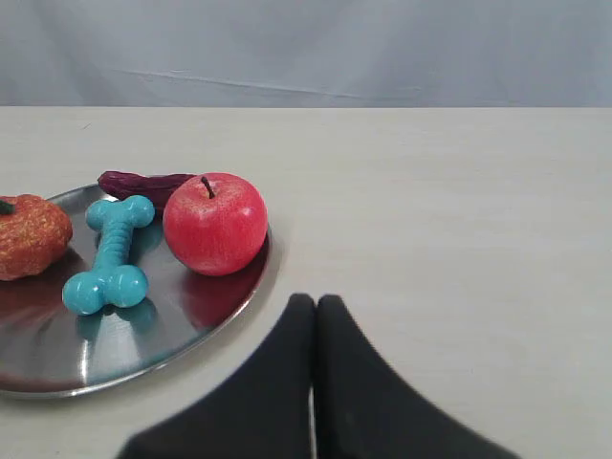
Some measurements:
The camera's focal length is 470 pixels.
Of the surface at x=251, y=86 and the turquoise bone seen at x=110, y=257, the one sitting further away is the surface at x=251, y=86.
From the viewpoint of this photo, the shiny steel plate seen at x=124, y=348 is 13.0 inches away.
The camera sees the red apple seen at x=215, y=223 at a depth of 13.8 inches.
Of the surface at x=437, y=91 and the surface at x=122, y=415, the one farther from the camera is the surface at x=437, y=91.
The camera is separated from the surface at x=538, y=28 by 33.5 inches.
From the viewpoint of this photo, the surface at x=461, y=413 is 11.2 inches away.
